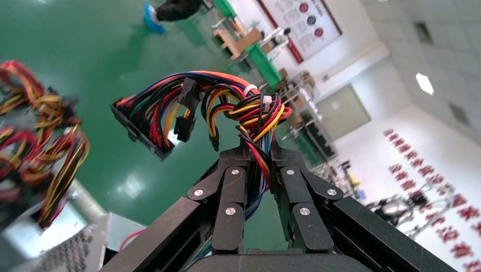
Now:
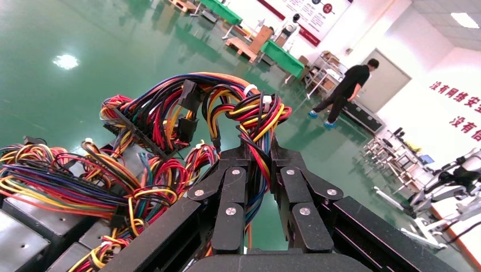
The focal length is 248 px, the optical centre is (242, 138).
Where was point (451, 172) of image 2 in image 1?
[372, 211]
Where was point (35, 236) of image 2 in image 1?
out of view
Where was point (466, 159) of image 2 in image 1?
[387, 202]
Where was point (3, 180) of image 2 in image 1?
out of view
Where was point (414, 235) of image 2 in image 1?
hidden
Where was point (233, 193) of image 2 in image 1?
on the gripper
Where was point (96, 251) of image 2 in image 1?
out of view
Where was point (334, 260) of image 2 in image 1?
on the gripper
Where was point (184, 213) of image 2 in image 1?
on the gripper
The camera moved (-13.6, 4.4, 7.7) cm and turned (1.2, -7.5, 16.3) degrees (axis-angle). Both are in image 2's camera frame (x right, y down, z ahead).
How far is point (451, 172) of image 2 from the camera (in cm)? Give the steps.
Same point in image 1: (372, 211)
Lens distortion: small
Corrected for the turn = (372, 211) rotated by (-1.2, 7.5, -16.3) degrees = (435, 175)
Parallax in x = 435 − 451 = -16 px
Pixels from centre = 435 − 242 = 193 px
Depth = (focal length × move right − pixels from centre × move ahead) / parallax = (248 × (-13.6) − 193 × 7.7) / (-16) = (-3372.8 − 1486.1) / (-16) = -4858.9 / (-16) = 303.7 cm
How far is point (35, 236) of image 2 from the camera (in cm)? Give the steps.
Same point in image 1: out of view, so can't triangulate
Depth ≈ 22.4 cm
